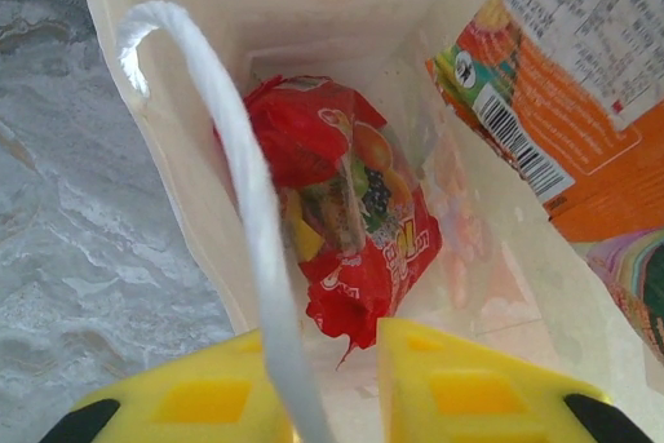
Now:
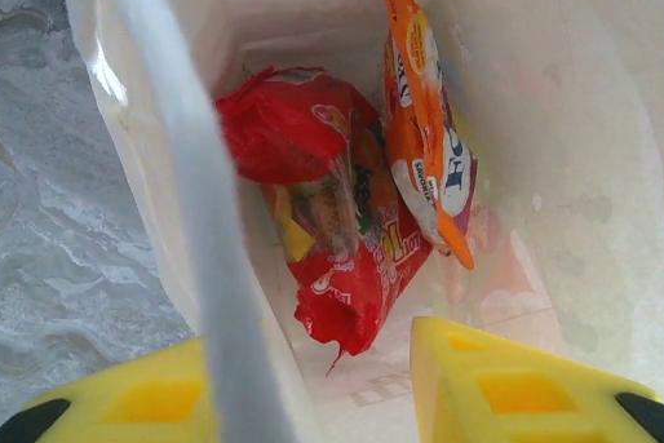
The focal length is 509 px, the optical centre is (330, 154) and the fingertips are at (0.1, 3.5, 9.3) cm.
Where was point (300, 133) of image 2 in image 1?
[308, 136]
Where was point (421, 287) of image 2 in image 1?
[426, 289]
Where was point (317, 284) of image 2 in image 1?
[326, 281]
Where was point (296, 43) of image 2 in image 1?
[299, 52]
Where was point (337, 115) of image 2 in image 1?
[343, 118]
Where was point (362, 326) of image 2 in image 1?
[371, 320]
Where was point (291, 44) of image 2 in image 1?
[294, 53]
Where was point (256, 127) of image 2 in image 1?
[266, 131]
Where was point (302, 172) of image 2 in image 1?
[311, 174]
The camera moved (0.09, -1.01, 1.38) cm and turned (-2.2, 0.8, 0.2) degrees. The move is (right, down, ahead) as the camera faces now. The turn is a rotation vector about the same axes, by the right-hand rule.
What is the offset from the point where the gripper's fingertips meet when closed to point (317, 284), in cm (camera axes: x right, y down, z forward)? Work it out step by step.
Same point in image 1: (326, 281)
Lens distortion: small
With the camera's turn undone = (326, 281) rotated by (2.2, -0.8, -0.2) degrees = (319, 260)
Shift in y = 260 - 284 = -24 px
Pixels from centre = 260 - 154 = 106 px
Depth = (focal length * move down - pixels from centre * move ahead) / shift = (509 * (-1.01) - 106 * 1.38) / (-24) = (-514.09 - 146.28) / (-24) = -660.37 / (-24) = 27.5 cm
Right of the camera = (x - centre x) * depth / focal length = (317 - 330) * 27.5 / 509 = -0.7 cm
Down from the camera = (y - centre y) * depth / focal length = (284 - 154) * 27.5 / 509 = 7.0 cm
From the fingertips = (right, down, depth) - fingertips = (-0.7, 7.0, 27.5) - (0.1, 3.5, 9.3) = (-0.8, 3.5, 18.2) cm
Between the fingers? no
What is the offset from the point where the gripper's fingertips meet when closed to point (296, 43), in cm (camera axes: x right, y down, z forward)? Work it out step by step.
Same point in image 1: (299, 52)
Lens distortion: too large to triangulate
Depth by eye: about 30.0 cm
Right of the camera = (x - centre x) * depth / focal length = (296 - 330) * 30.0 / 509 = -2.0 cm
Down from the camera = (y - centre y) * depth / focal length = (43 - 154) * 30.0 / 509 = -6.5 cm
From the fingertips = (right, down, depth) - fingertips = (-2.0, -6.5, 30.0) - (0.1, 3.5, 9.3) = (-2.1, -10.0, 20.7) cm
Between the fingers? no
